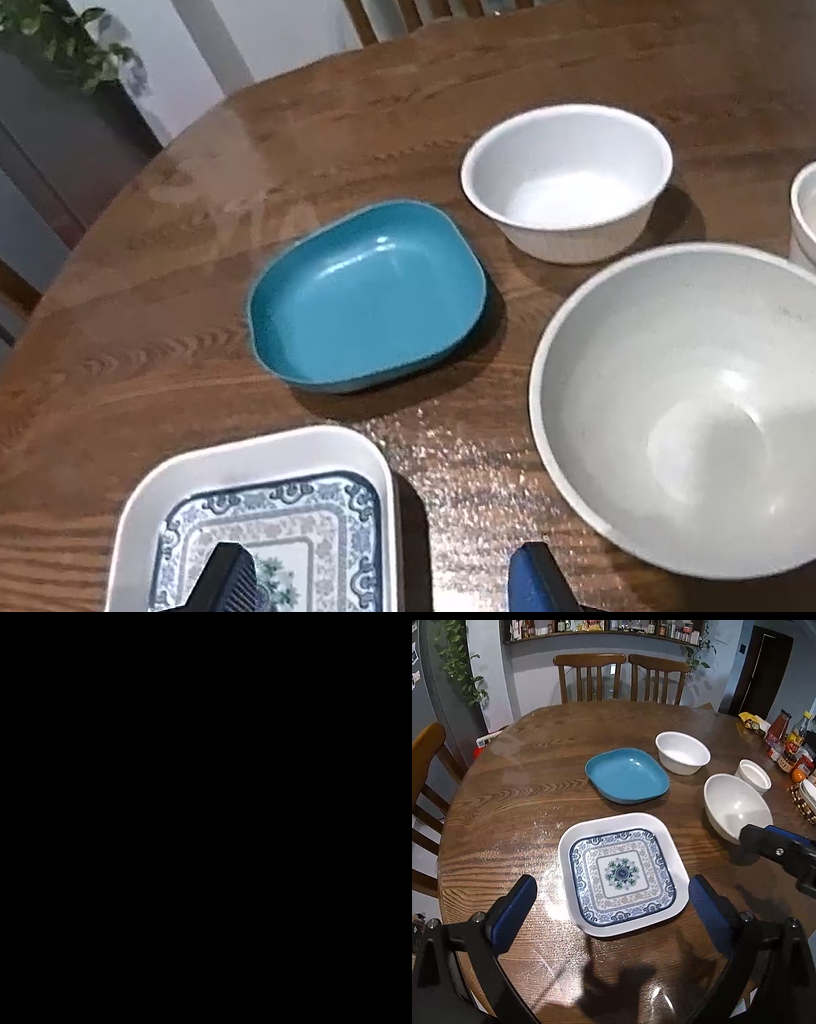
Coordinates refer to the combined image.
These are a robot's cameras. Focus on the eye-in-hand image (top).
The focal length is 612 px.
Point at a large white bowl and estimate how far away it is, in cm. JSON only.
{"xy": [716, 409], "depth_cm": 23.7}
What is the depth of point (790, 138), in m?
0.321
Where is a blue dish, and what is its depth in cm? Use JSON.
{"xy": [368, 297], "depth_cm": 35.1}
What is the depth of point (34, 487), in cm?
36.9
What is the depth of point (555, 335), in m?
0.227
